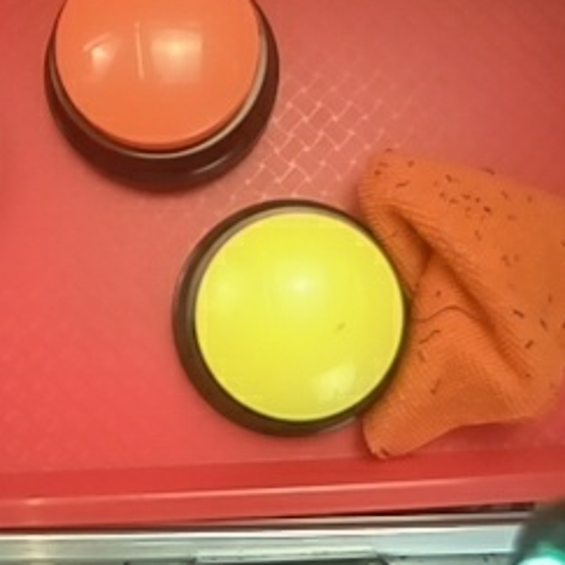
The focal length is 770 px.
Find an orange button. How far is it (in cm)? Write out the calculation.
Location: (159, 47)
Endpoints: (49, 49), (266, 49)
Size in the image = 266 - 49 = 217 px
Real size ~ 7.8 cm
Depth = focal length * real size / size in the image = 770 * 7.8 / 217 = 27.7 cm
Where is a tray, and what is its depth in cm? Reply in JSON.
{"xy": [219, 482], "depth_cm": 28.4}
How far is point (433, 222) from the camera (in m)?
0.275
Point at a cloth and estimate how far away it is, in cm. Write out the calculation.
Location: (508, 305)
Endpoints: (500, 177), (505, 424)
Size in the image = sqrt((505 - 500)**2 + (424 - 177)**2) = 247 px
Real size ~ 9.1 cm
Depth = focal length * real size / size in the image = 770 * 9.1 / 247 = 28.4 cm
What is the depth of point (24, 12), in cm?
30.0
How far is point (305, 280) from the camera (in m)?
0.265
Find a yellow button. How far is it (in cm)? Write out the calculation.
Location: (291, 312)
Endpoints: (255, 428), (328, 207)
Size in the image = sqrt((328 - 255)**2 + (428 - 207)**2) = 233 px
Real size ~ 8.3 cm
Depth = focal length * real size / size in the image = 770 * 8.3 / 233 = 27.4 cm
